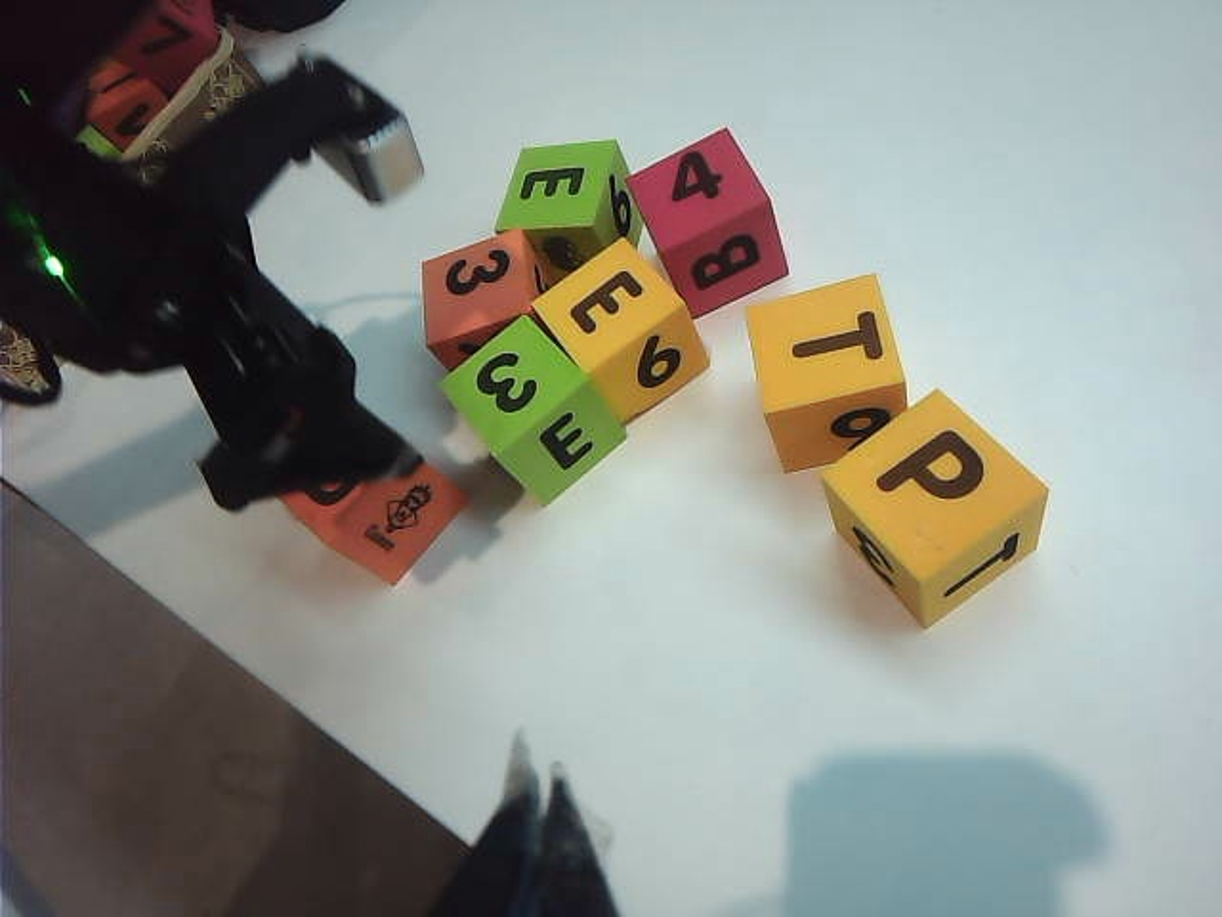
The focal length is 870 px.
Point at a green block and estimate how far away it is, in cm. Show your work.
Location: (531, 405)
Edges: (482, 346), (586, 470)
Size in the image = √((586 - 482)² + (470 - 346)²) = 162 px
Real size ≈ 7.0 cm
Distance from the camera = focal length × real size / size in the image = 870 × 7.0 / 162 = 37.6 cm
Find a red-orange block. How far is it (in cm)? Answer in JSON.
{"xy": [482, 285], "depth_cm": 39.1}
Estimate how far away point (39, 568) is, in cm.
164.4
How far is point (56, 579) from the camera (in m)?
1.613
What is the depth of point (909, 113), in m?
0.421
